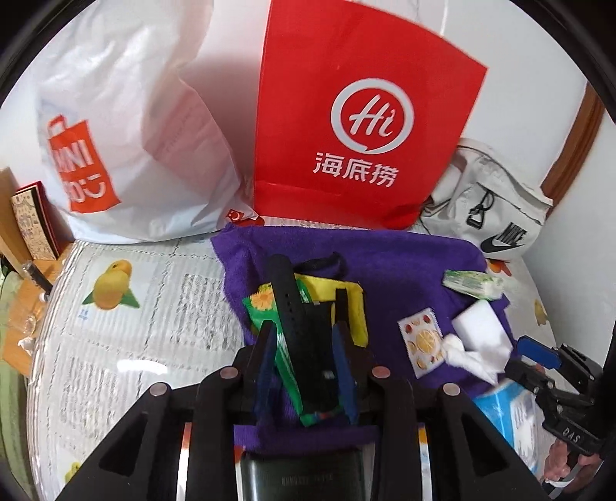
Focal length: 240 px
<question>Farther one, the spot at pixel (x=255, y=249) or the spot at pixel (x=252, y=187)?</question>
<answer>spot at pixel (x=252, y=187)</answer>
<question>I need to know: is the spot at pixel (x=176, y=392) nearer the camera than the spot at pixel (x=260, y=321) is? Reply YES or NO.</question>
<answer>YES</answer>
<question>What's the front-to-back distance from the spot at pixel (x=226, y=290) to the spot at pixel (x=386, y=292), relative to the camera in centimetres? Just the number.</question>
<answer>6.5</answer>
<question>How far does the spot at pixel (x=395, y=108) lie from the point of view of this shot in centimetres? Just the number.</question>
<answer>18.1</answer>
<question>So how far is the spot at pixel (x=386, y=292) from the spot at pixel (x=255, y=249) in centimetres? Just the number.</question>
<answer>15.3</answer>
